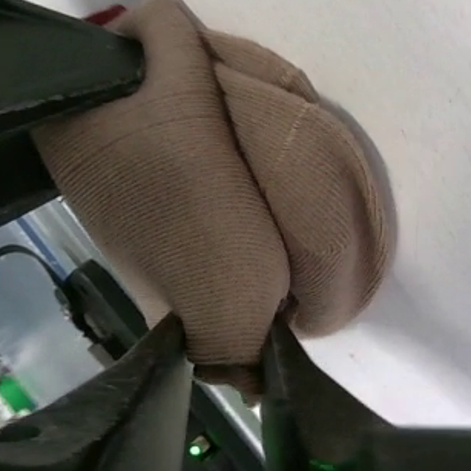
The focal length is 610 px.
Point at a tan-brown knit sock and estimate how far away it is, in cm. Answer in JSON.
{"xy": [229, 197], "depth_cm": 12.5}
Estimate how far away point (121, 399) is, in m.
0.088
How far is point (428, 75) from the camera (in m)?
0.105
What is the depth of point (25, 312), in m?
0.453
